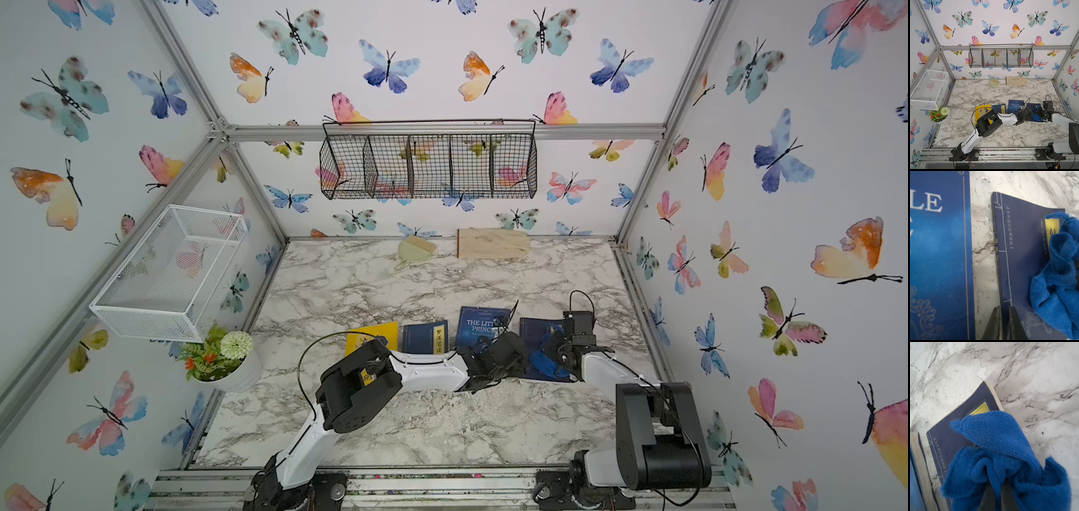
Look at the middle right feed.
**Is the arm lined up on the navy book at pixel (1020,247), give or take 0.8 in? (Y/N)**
N

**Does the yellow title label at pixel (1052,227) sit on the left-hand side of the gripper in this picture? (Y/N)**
N

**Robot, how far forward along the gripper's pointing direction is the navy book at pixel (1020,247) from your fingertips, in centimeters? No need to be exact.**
Approx. 4 cm.

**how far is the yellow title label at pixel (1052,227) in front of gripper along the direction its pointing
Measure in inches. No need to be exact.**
It's 3 in.

